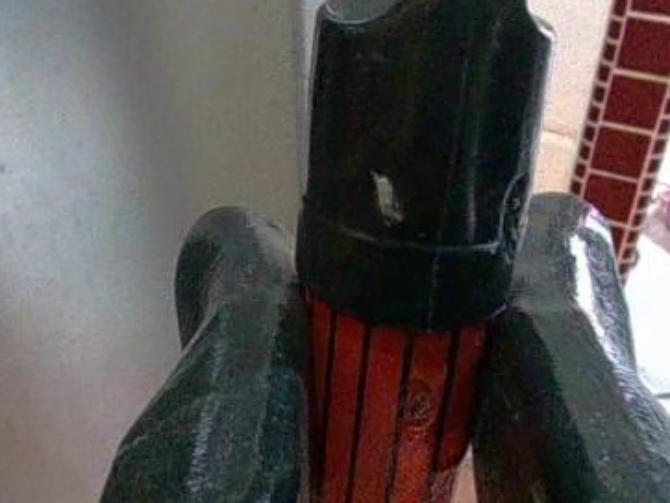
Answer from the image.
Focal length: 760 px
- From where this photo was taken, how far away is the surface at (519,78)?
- ~0.067 m
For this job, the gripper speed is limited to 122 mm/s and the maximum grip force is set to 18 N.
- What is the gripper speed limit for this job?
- The gripper speed limit for this job is 122 mm/s.
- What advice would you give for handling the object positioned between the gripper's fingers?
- The object should be held with a firm, even grip from both sides and moved slowly so that it does not slip or twist.
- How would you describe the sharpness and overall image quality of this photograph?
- The image is somewhat soft and grainy, with limited fine detail.
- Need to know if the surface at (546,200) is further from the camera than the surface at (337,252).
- Yes
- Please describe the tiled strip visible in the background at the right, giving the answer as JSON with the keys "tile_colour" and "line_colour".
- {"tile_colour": "dark red", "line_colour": "pale"}
